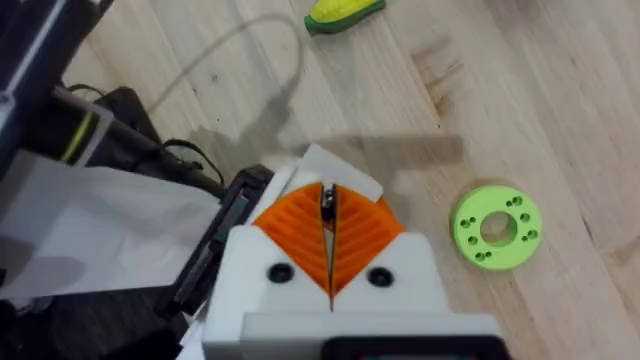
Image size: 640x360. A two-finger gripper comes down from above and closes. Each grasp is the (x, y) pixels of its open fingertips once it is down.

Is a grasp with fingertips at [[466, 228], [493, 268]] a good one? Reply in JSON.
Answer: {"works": false, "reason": "finger_hits_object"}

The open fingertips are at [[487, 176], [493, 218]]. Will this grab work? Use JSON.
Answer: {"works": true}

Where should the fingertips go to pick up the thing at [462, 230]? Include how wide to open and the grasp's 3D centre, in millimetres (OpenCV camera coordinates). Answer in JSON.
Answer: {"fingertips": [[472, 271], [486, 225]], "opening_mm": 53, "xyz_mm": [169, 80, 397]}

